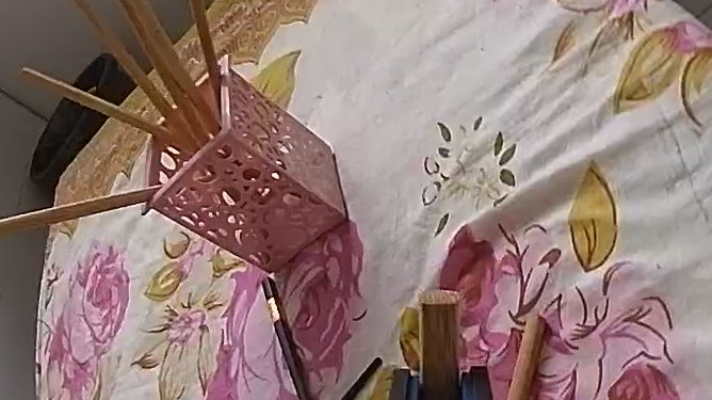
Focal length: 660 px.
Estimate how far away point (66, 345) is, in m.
0.550
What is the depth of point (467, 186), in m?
0.347
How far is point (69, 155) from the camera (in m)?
0.912
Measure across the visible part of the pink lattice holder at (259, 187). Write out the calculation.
Real size: about 9.1 cm
Opposite edges: (202, 236), (297, 121)
Apparent size = sqrt((297 - 202)^2 + (236 - 121)^2) = 149 px
